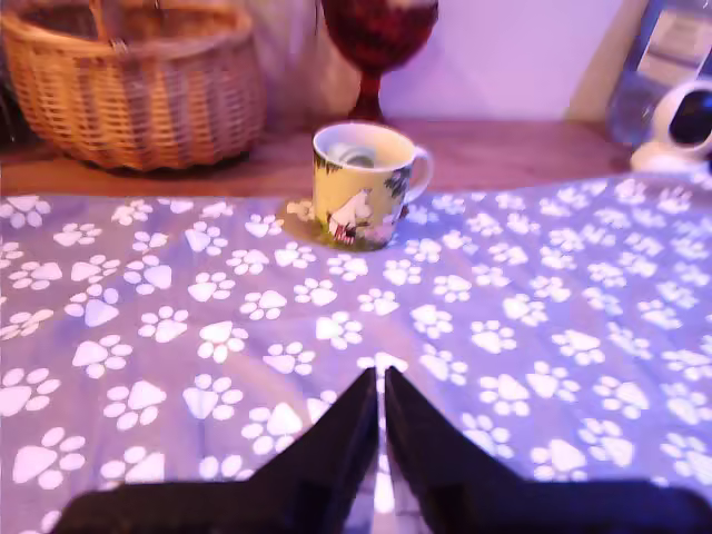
1. Identify whichever of the surface at (x=227, y=475) and the coffee cup located at (x=359, y=188) lies farther from the camera.
coffee cup located at (x=359, y=188)
2. Based on this photo, what's the distance between the surface at (x=105, y=382) and the coffee cup located at (x=359, y=188)? Use centimetres.
21.1
3. Distance of the surface at (x=100, y=77) from the lens? Use centimetres.
39.3
4. Has the surface at (x=377, y=154) got more than 110 cm of space between it and the camera?
No
5. What's the 3D distance the surface at (x=616, y=132) to the surface at (x=377, y=154)? Use centimetres.
43.7
6. Under 20 cm from the camera, the surface at (x=376, y=352)?
No
7. is the surface at (x=616, y=132) further away than 100 cm from cam
No
8. Determine the distance from the surface at (x=227, y=475) to the surface at (x=100, y=77). Use centimetres.
31.9
